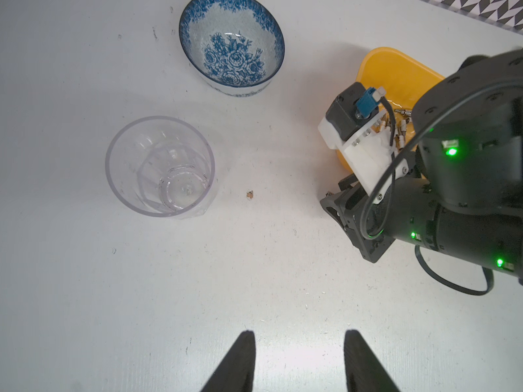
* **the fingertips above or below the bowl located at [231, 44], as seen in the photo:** below
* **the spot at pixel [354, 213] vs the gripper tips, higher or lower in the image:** higher
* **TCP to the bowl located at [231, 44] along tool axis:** 0.30 m
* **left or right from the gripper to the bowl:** left
